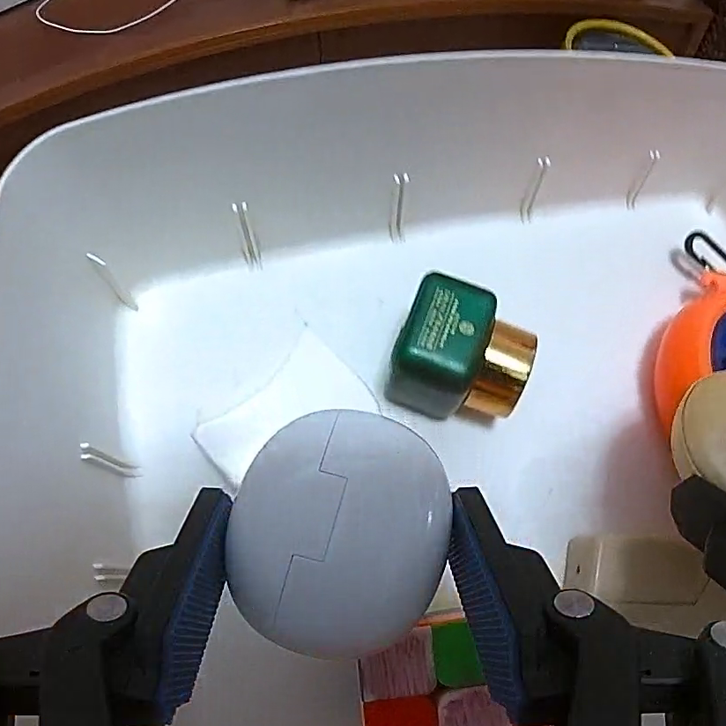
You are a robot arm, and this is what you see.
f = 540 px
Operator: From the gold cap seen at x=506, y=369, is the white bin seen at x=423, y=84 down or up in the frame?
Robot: up
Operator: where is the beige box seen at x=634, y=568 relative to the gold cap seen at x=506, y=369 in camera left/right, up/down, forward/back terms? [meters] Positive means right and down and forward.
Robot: 0.041, 0.062, -0.018
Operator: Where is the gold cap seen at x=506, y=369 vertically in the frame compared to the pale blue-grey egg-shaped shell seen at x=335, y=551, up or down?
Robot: up
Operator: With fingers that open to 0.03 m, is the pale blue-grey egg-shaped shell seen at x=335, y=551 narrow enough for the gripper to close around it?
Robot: No.
